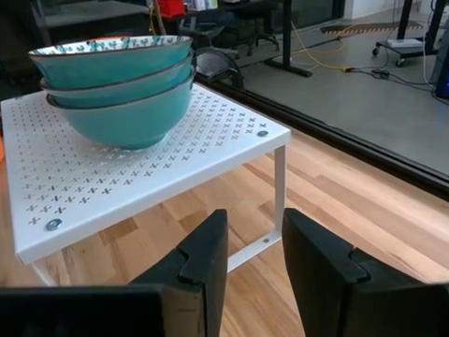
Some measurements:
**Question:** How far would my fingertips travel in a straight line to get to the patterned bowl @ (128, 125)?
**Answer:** 0.151 metres.

